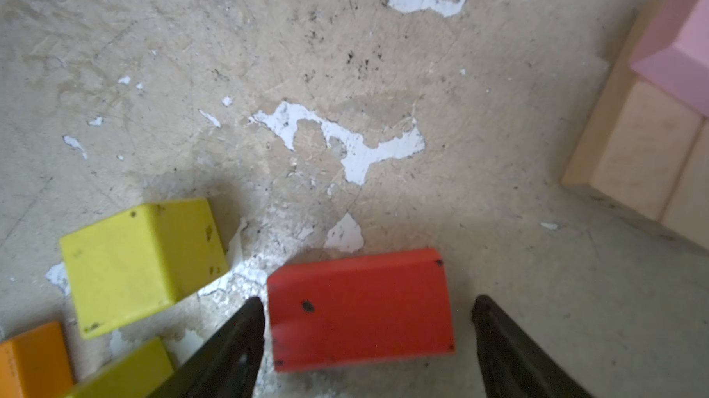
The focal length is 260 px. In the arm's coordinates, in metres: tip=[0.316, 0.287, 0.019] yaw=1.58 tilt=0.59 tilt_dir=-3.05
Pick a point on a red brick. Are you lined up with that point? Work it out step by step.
Red brick: at (360, 310)
Spot straight below the gripper: (364, 312)
Offset right in the picture ≈ -0.001 m
Offset up in the picture ≈ 0.004 m
Picture right, in the arm's axes = (cos(yaw), sin(yaw)) = (cos(1.58), sin(1.58)) = (-0.009, 1.000)
Picture up, in the arm's axes = (-sin(yaw), cos(yaw)) = (-1.000, -0.009)
Move = offset right × picture right + offset up × picture up = -0.001 × (-0.009, 1.000) + 0.004 × (-1.000, -0.009) = (-0.004, -0.001) m
Target = tip + move = (0.316, 0.287) + (-0.004, -0.001) = (0.312, 0.286) m
Length of the move = √((-0.004)² + (-0.001)²) = 0.004 m
Lined up (within 0.02 m)? 0.004 < 0.02, so yes
